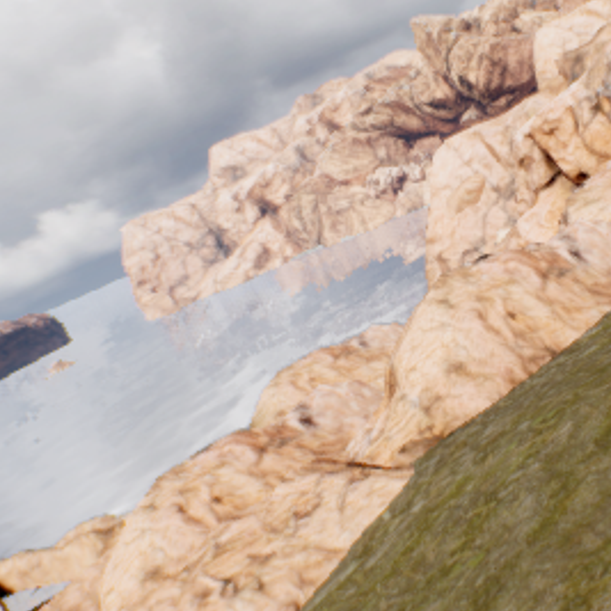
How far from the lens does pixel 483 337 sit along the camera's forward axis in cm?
3221

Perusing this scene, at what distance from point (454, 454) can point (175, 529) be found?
45.2 ft

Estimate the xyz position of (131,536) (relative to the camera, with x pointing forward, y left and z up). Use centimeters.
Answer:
(3519, 703, -995)

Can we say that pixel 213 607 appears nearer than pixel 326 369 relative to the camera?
Yes

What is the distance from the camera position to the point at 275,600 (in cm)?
2420

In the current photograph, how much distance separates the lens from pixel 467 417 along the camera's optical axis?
30.6 meters

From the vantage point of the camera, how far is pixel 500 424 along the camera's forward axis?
24.2 metres

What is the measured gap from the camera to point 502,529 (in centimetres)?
1652

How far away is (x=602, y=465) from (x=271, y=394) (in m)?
46.1

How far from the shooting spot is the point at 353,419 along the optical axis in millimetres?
39818

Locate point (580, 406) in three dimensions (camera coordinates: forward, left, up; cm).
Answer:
(1892, -748, -275)

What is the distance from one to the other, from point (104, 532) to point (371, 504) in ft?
142

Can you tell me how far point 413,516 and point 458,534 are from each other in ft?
14.3

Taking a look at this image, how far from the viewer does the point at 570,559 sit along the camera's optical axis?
41.2 ft

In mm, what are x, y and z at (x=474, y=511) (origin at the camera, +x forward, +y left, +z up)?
(18885, -4502, -5336)

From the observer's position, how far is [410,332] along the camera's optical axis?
35032mm

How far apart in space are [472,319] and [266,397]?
3050cm

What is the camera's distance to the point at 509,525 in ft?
53.9

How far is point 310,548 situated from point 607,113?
5490cm
